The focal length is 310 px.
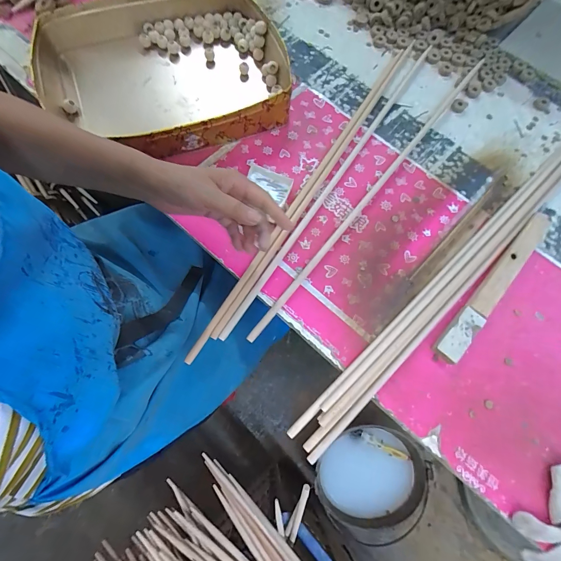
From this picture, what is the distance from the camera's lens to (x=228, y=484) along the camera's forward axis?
0.563 meters

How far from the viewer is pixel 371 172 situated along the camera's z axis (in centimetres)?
51.1

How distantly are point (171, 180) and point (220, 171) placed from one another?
0.054 m

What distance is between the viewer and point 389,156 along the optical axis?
0.520 meters

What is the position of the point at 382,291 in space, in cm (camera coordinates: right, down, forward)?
(14.9, 1.5, 44.8)

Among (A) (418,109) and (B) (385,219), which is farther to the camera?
(A) (418,109)

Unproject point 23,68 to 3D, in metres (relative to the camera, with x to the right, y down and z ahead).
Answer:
(-0.447, -0.369, 0.537)

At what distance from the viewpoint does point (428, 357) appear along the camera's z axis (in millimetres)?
419

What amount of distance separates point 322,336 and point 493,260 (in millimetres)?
284

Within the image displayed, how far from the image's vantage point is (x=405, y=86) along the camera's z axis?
0.577 meters

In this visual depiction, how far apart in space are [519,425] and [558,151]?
468 millimetres

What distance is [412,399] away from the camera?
0.404 m

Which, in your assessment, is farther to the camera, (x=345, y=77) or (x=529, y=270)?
(x=345, y=77)

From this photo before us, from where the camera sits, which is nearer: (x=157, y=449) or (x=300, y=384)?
(x=157, y=449)

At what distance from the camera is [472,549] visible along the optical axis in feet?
2.901

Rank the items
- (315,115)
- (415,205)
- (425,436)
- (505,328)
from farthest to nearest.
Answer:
(315,115), (415,205), (505,328), (425,436)

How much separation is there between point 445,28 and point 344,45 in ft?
0.696

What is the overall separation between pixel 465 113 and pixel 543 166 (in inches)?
6.31

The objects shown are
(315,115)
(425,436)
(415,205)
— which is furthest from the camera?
(315,115)

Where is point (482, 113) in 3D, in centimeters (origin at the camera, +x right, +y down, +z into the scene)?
(36.6, -30.1, 55.7)

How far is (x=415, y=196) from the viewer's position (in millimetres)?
503

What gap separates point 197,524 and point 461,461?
1.431ft

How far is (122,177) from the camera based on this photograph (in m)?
0.339
